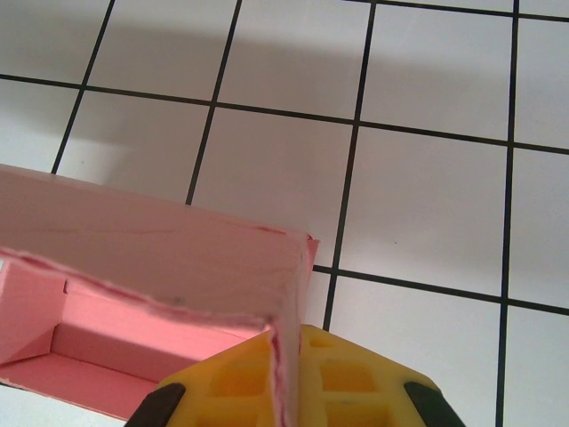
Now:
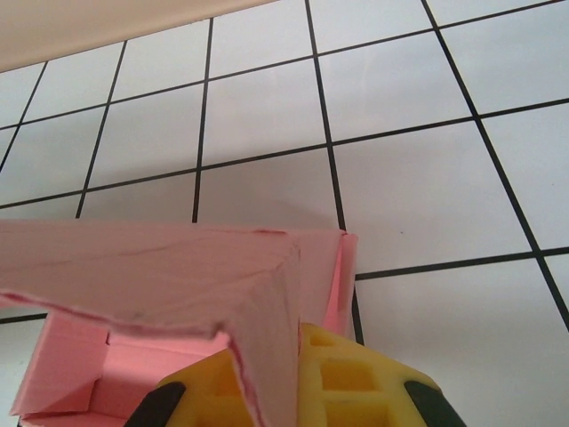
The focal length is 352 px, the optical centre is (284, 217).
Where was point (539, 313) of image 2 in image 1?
[481, 352]
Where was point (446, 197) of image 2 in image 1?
[448, 222]
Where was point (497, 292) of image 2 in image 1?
[456, 324]
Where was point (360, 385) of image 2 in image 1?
on the gripper
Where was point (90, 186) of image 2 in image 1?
[90, 82]
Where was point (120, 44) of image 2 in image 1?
out of view
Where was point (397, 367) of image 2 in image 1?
on the gripper
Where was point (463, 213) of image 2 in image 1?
[457, 242]
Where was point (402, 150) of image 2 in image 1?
[426, 156]
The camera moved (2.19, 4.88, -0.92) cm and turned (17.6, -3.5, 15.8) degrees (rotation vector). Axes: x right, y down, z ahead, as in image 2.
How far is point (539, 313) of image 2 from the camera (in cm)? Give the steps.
Same point in image 1: (481, 352)
Lens distortion: small
Without the rotation = (481, 352) rotated by (-17.6, 3.5, -15.8) degrees = (599, 425)
Parallax in y = 425 - 313 = 112 px
Pixels from centre = 425 - 217 = 208 px
Depth = (focal length * move down - pixels from centre * move ahead) / parallax = (352 * 4.88 - 208 * (-0.92)) / 112 = (1717.76 - (-191.36)) / 112 = 1909.12 / 112 = 17.0 cm
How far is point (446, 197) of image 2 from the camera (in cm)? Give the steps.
Same point in image 1: (448, 222)
Lens distortion: small
Without the rotation = (448, 222) rotated by (-17.6, 3.5, -15.8) degrees = (491, 282)
Parallax in y = 282 - 197 = 85 px
Pixels from centre = 282 - 217 = 65 px
Depth = (focal length * move down - pixels from centre * move ahead) / parallax = (352 * 4.88 - 65 * (-0.92)) / 85 = (1717.76 - (-59.8)) / 85 = 1777.56 / 85 = 20.9 cm
